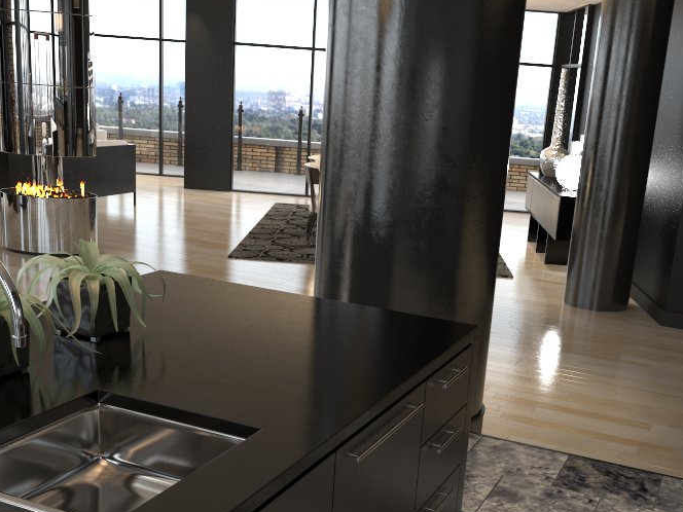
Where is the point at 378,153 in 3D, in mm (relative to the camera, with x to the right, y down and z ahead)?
(154, -423, 3841)

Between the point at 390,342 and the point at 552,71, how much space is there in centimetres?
1083

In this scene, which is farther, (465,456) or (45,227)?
(45,227)

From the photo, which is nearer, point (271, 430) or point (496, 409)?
point (271, 430)

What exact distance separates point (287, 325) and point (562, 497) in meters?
1.55

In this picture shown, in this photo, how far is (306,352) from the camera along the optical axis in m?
2.38

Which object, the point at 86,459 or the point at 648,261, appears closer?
the point at 86,459

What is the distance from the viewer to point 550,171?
10.5m

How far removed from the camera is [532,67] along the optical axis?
41.6ft

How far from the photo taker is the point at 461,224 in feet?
13.1

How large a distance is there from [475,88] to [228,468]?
2585 millimetres

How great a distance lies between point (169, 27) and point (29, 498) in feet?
42.7

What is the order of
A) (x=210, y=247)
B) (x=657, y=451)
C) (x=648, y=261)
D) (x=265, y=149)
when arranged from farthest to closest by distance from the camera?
1. (x=265, y=149)
2. (x=210, y=247)
3. (x=648, y=261)
4. (x=657, y=451)

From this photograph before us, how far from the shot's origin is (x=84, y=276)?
7.61 feet

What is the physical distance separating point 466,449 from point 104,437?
1.22m

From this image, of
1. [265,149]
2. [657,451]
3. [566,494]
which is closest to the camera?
[566,494]

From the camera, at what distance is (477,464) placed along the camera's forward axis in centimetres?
378

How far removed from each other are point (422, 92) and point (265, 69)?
9458 millimetres

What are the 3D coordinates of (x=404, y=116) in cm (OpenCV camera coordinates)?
(26, -57, 381)

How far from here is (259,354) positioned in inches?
92.2

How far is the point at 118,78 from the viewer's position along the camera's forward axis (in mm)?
14307

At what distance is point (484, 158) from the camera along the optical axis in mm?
3977

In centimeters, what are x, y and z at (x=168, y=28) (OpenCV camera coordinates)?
(-259, -339, 1411)
